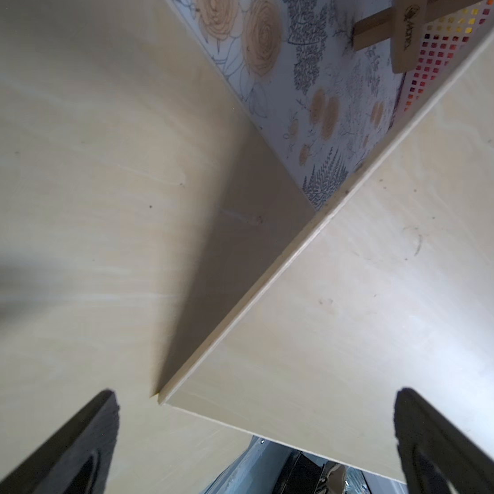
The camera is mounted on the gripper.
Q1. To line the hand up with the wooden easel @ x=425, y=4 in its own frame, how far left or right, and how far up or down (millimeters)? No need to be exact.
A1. 129 millimetres right, 129 millimetres up

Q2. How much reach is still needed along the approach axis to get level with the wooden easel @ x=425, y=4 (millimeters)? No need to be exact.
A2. 210 millimetres

